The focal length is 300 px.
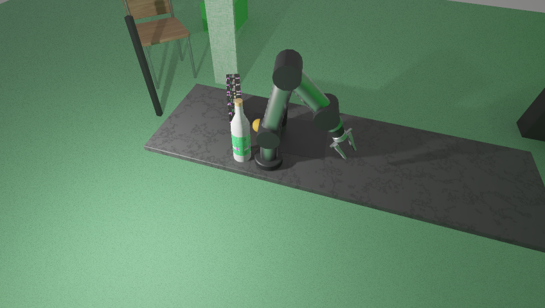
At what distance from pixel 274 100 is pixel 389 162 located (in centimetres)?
62.9

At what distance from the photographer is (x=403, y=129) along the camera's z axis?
1.473 m

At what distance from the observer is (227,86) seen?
1.337 meters

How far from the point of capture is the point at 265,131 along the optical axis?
1118mm

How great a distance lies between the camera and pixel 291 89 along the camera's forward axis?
0.970 meters

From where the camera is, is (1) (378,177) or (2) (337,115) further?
(1) (378,177)

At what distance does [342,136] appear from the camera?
1.138 meters

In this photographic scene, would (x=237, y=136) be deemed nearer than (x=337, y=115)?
No

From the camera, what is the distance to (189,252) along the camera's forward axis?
1.772 metres

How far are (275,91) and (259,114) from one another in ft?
1.700

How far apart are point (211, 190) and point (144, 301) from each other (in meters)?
0.765

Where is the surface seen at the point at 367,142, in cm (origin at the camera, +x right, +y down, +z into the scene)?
(44.8, -5.6, 140.8)

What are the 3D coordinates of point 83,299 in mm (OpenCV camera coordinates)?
(-998, 768, 1582)

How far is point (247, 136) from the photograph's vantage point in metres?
1.207

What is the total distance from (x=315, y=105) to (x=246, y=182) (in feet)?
3.984

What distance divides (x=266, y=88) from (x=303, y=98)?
1.966m

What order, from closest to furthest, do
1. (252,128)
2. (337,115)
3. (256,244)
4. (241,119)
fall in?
(337,115) → (241,119) → (252,128) → (256,244)

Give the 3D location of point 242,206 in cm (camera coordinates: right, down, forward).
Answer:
(-19.9, 35.3, 199.6)

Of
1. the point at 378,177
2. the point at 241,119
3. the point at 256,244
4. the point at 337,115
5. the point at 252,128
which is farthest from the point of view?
the point at 256,244

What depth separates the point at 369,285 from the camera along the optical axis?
65.63 inches

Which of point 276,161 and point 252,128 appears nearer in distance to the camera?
point 276,161

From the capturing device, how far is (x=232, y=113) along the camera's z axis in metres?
1.375

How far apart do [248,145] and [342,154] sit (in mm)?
387
